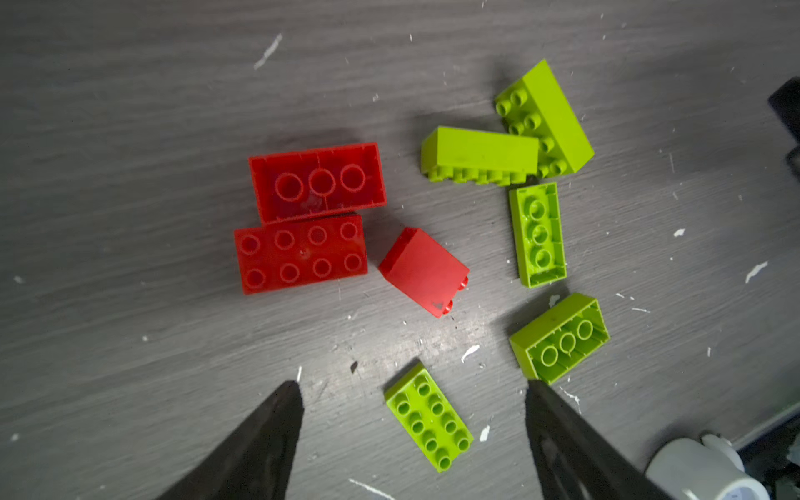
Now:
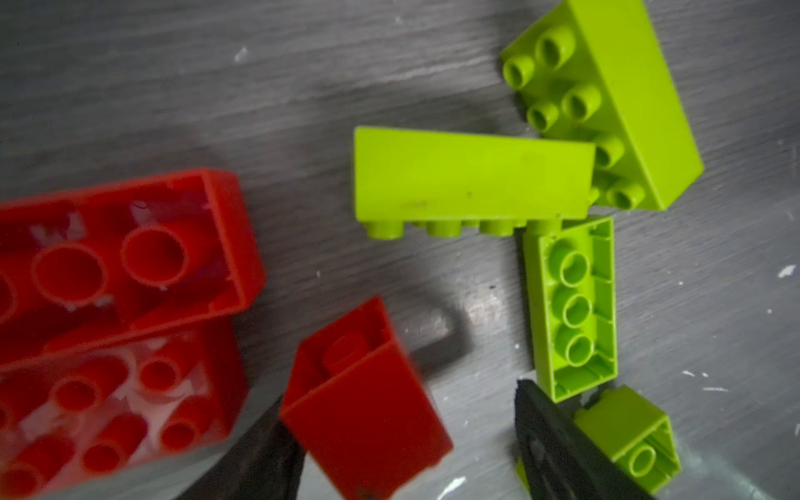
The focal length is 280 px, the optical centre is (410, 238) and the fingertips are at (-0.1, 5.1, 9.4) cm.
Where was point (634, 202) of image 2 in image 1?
[562, 170]
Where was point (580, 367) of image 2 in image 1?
[545, 272]
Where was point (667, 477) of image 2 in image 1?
[601, 342]
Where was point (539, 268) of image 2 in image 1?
[518, 209]
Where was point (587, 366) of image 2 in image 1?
[549, 272]
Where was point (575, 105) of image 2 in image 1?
[530, 122]
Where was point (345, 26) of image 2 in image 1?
[421, 86]
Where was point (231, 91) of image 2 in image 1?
[370, 114]
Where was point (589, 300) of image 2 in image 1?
[548, 232]
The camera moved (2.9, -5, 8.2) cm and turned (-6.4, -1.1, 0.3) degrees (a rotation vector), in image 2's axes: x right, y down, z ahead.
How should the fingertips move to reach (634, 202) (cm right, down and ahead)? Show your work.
Same point in image 1: (562, 170)
Lens distortion: small, but non-square pixels can throw off triangulation
Depth by eye ≈ 8.5 cm
Right of the camera = (x − centre x) × depth ÷ focal length = (634 − 410) × 8.5 ÷ 280 = 6.8 cm
Down from the camera = (y − centre y) × depth ÷ focal length = (202 − 238) × 8.5 ÷ 280 = -1.1 cm
From the fingertips = (right, down, depth) − fingertips = (6.8, -1.1, 8.5) − (-0.1, 5.1, 9.4) = (6.9, -6.2, -0.9) cm
Would the fingertips close on that exact spot? no
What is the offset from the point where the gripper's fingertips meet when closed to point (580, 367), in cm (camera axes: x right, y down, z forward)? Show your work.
Same point in image 1: (545, 272)
Lens distortion: small
With the camera's turn undone = (545, 272) rotated by (6.4, 1.1, -0.3) degrees = (551, 240)
Parallax in y = 240 − 367 = -127 px
Pixels from centre = 240 − 238 = 2 px
Depth = (focal length × move down − pixels from centre × move ahead) ÷ parallax = (280 × (-5) − 2 × 8.2) ÷ (-127) = (-1400 − 16.4) ÷ (-127) = -1416.4 ÷ (-127) = 11.2 cm
Right of the camera ≈ 6.8 cm
Down from the camera ≈ 4.9 cm
From the fingertips = (right, down, depth) − fingertips = (6.8, 4.9, 11.2) − (-0.1, 5.1, 9.4) = (6.9, -0.2, 1.8) cm
Would the fingertips close on that exact spot? no
